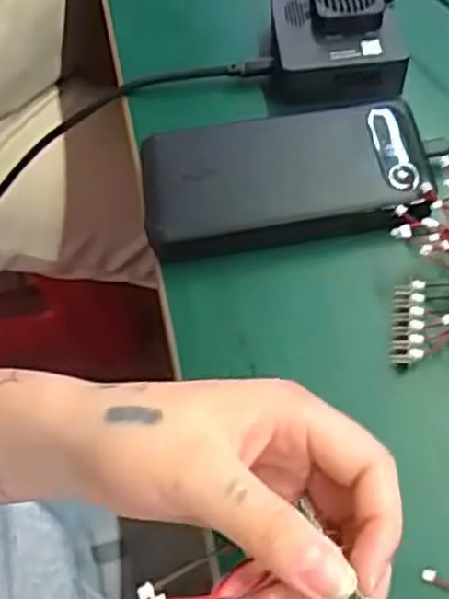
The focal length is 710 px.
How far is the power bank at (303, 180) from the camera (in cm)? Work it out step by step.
Endpoints: (145, 201), (427, 156)
Actual size ≈ 15.8 cm
Size in pixels = √((427 − 145)² + (201 − 156)²) = 286 px
Distance from the camera = focal length × actual size / size in pixels = 710 × 15.8 / 286 = 39.2 cm
